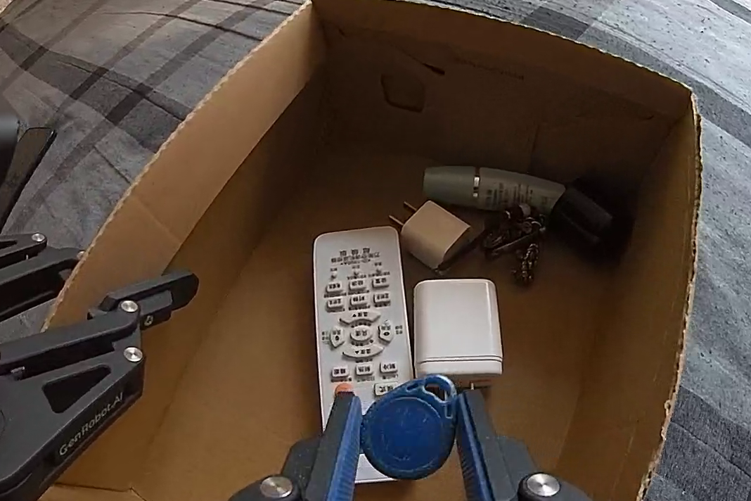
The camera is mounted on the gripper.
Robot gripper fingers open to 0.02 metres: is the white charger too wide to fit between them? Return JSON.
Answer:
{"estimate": true}
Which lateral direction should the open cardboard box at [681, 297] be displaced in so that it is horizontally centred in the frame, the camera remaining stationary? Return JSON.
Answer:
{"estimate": "left"}
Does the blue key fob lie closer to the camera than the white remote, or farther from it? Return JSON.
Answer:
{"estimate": "closer"}
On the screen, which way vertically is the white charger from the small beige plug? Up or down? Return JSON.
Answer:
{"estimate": "down"}
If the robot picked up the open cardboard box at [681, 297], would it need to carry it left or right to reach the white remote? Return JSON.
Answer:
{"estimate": "left"}
